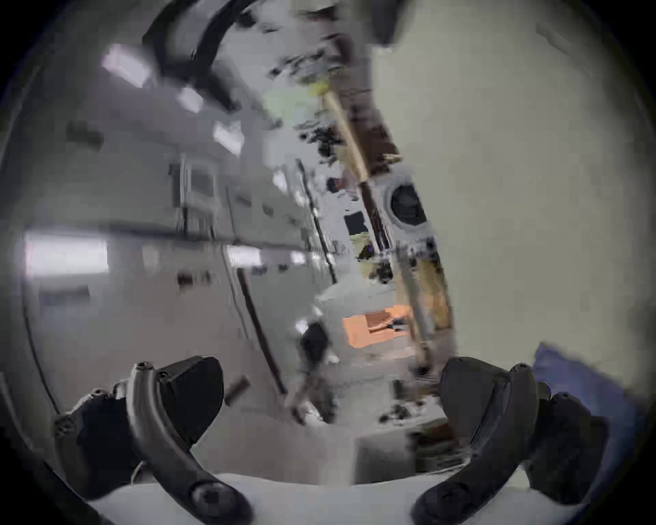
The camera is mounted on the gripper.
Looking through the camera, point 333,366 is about 590 cm away.
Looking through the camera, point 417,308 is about 142 cm away.
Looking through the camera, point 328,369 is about 588 cm away.
